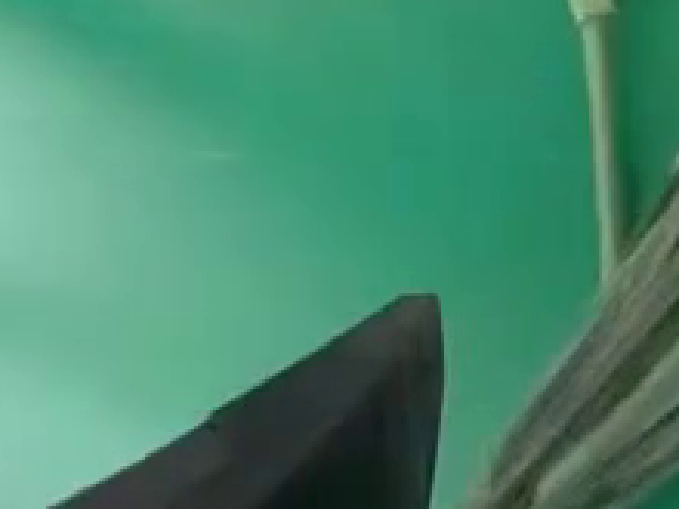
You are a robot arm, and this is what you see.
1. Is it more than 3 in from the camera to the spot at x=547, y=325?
yes
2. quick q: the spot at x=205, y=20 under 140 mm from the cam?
no
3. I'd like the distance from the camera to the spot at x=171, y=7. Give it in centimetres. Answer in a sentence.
The camera is separated from the spot at x=171, y=7 by 27.2 cm.
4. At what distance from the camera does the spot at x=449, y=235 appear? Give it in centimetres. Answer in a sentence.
The spot at x=449, y=235 lies at roughly 18.6 cm from the camera.
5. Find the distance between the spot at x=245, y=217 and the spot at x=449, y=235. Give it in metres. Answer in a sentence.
Going straight from the spot at x=245, y=217 to the spot at x=449, y=235 covers 0.060 m.
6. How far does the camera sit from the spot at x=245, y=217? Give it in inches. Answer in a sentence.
The spot at x=245, y=217 is at a depth of 9.1 in.
